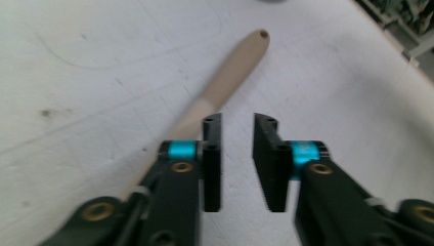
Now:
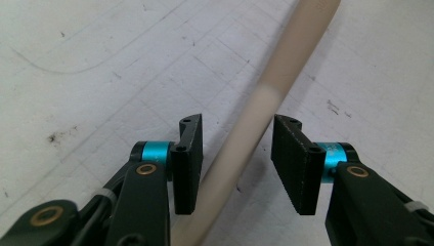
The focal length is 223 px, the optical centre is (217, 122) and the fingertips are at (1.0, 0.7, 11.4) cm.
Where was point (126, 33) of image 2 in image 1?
[135, 52]
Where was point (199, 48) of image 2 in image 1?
[189, 82]
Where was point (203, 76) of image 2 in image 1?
[187, 103]
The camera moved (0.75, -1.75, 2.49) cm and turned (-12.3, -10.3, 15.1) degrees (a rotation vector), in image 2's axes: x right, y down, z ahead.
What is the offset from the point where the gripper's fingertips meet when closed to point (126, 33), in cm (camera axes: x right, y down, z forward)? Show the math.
Match in image 1: (135, 52)
Lens distortion: small
With the camera's turn undone = (135, 52) rotated by (12.3, 10.3, -15.1) degrees = (151, 21)
Disparity in x = 151 - 126 = 25 px
Pixels from centre = 151 - 217 = -66 px
Depth = (focal length * move right - pixels from centre * move ahead) / disparity = (223 * 0.75 - (-66) * 2.49) / 25 = (167.25 - (-164.34)) / 25 = 331.59 / 25 = 13.3 cm
Right of the camera = (x - centre x) * depth / focal length = (126 - 217) * 13.3 / 223 = -5.4 cm
Down from the camera = (y - centre y) * depth / focal length = (33 - 122) * 13.3 / 223 = -5.3 cm
Offset = (right, down, depth) - fingertips = (-5.4, -5.3, 13.3) - (1.0, 0.7, 11.4) = (-6.4, -6.0, 1.9) cm
Between the fingers? no
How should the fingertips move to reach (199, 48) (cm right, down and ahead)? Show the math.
Match in image 1: (189, 82)
Lens distortion: small
With the camera's turn undone = (189, 82) rotated by (12.3, 10.3, -15.1) degrees = (212, 35)
Disparity in x = 212 - 199 = 13 px
Pixels from centre = 212 - 217 = -5 px
Depth = (focal length * move right - pixels from centre * move ahead) / disparity = (223 * 0.75 - (-5) * 2.49) / 13 = (167.25 - (-12.45)) / 13 = 179.7 / 13 = 13.8 cm
Right of the camera = (x - centre x) * depth / focal length = (199 - 217) * 13.8 / 223 = -1.1 cm
Down from the camera = (y - centre y) * depth / focal length = (48 - 122) * 13.8 / 223 = -4.6 cm
Offset = (right, down, depth) - fingertips = (-1.1, -4.6, 13.8) - (1.0, 0.7, 11.4) = (-2.1, -5.3, 2.4) cm
Between the fingers? no
